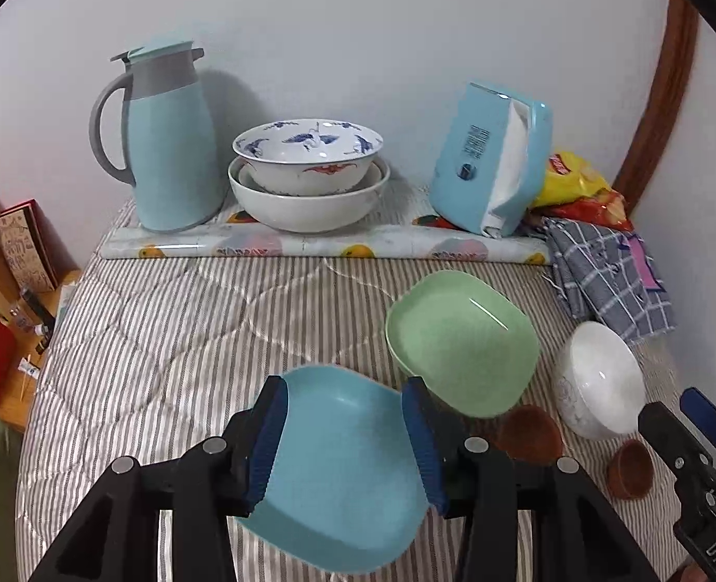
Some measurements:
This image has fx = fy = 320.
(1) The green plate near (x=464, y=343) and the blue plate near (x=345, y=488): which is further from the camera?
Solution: green plate
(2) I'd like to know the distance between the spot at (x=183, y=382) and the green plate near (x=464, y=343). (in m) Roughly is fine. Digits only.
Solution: 0.27
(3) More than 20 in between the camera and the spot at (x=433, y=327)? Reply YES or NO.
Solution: NO
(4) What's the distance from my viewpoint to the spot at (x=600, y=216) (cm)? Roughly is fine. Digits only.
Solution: 40
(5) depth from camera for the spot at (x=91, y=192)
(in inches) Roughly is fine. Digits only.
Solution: 16
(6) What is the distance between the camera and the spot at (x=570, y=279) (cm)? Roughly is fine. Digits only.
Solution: 35
